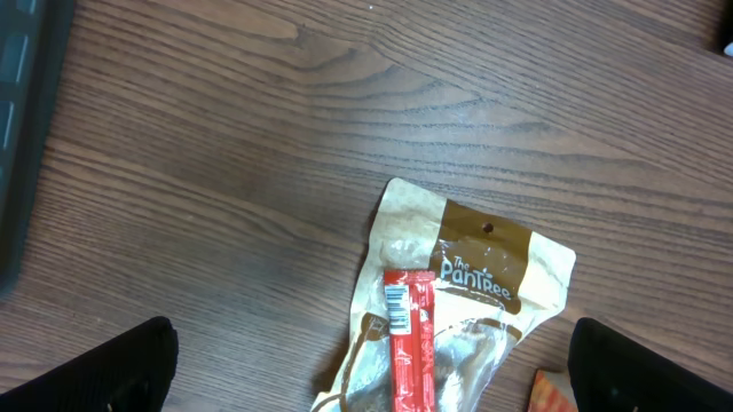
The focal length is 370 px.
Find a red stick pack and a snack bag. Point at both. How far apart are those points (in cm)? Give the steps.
Red stick pack: at (408, 284), depth ≈ 24.4 cm
Snack bag: at (502, 268), depth ≈ 25.7 cm
Difference in the image plane ≈ 6.7 cm
Depth difference = 25.7 - 24.4 = 1.3 cm
Distance = sqrt(difference in the image plane^2 + depth difference^2) = sqrt(6.7^2 + 1.3^2) = 6.8 cm
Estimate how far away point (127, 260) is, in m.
0.262
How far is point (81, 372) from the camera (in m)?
0.066
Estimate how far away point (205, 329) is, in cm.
27.3
